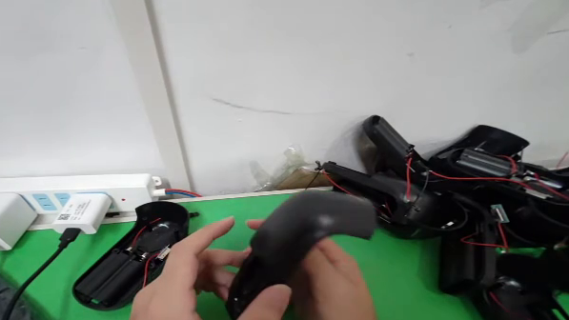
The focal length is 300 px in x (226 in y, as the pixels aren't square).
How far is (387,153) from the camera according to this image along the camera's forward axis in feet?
1.155

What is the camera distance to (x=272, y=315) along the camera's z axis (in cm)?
15.7

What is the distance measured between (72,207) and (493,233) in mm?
407

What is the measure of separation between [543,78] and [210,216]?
43.2 cm

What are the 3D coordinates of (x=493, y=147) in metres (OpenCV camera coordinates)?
(0.261, -0.017, 0.439)

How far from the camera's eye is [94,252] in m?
0.282

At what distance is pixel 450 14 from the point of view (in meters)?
0.313

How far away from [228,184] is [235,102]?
6.15 inches

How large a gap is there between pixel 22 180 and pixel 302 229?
33.4cm

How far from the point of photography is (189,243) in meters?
0.177

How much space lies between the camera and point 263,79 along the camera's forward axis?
0.307m

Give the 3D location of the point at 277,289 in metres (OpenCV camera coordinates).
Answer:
(-0.004, 0.102, 0.168)

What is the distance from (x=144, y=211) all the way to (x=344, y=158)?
0.889 feet

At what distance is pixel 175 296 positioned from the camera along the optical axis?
0.153 metres

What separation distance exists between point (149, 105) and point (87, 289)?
0.225 metres

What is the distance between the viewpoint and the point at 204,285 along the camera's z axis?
8.47 inches

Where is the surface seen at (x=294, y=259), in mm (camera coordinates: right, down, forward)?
(6, 80, 176)

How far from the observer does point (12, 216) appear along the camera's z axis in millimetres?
271
